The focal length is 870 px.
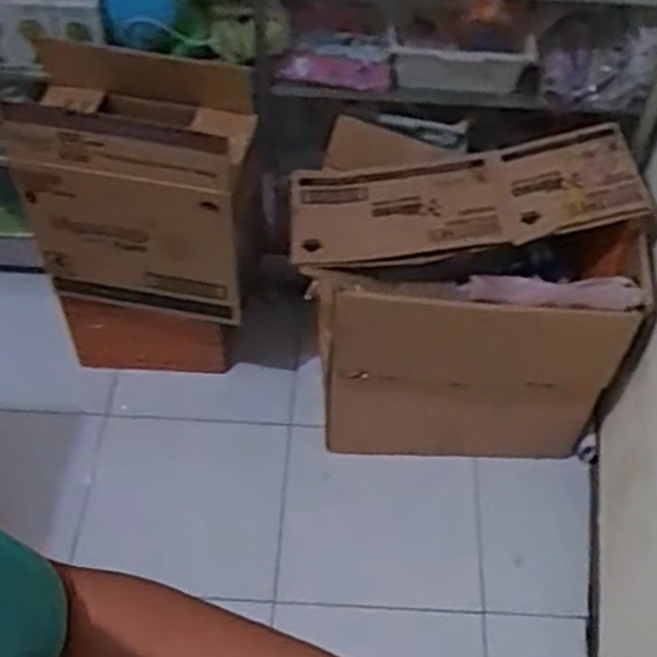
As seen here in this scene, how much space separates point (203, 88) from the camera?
1468 millimetres

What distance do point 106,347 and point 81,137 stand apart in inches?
22.52

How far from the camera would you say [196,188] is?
1.387 m

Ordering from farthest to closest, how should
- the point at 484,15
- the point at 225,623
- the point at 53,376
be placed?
the point at 53,376 → the point at 484,15 → the point at 225,623

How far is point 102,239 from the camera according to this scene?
1.489 metres

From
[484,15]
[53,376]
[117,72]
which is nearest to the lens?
[117,72]

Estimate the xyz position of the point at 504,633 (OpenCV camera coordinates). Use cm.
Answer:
(33.2, 57.7, 161.0)

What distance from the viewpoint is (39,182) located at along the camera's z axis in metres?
1.413

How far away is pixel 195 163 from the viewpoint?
1.343 meters

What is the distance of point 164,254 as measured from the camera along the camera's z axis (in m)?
1.508

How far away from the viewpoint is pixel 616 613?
1.552 m

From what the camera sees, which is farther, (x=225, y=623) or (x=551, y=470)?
(x=551, y=470)

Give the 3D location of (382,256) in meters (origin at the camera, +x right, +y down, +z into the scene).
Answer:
(0.093, -0.125, 1.505)

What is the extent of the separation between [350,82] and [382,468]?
74.1 cm

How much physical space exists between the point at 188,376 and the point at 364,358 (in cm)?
47.5

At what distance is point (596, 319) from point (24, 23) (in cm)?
104.0

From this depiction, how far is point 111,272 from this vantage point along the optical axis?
1.545 meters

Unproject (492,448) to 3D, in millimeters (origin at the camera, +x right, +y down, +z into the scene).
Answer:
(326, 239, 1711)

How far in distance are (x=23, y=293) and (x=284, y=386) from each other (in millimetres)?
598

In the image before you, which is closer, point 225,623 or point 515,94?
point 225,623

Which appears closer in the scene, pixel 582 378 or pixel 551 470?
pixel 582 378

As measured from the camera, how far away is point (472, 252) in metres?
1.500

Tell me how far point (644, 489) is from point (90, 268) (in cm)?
107.5
